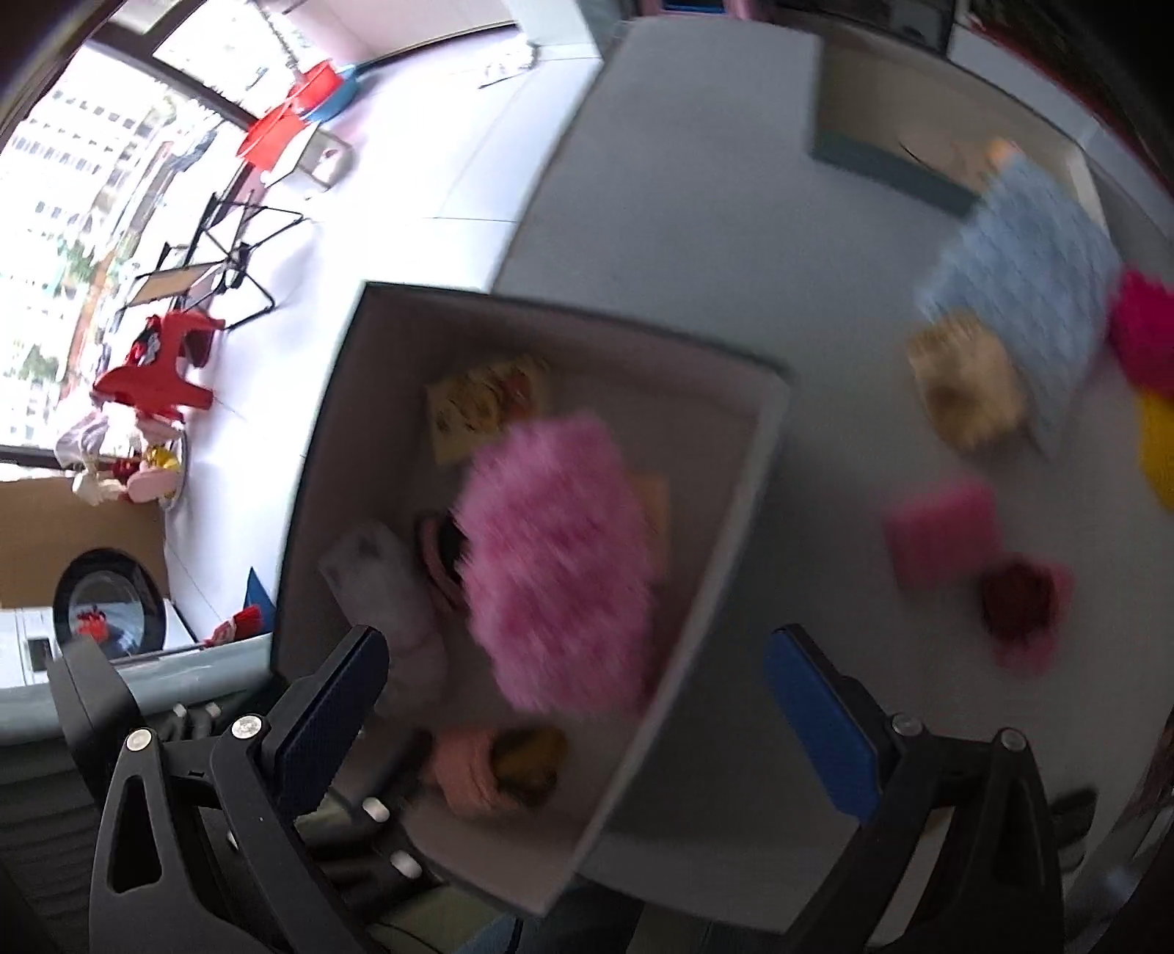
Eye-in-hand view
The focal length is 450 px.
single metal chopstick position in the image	Can't see any single metal chopstick.
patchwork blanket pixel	Not in frame.
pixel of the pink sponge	x=943, y=528
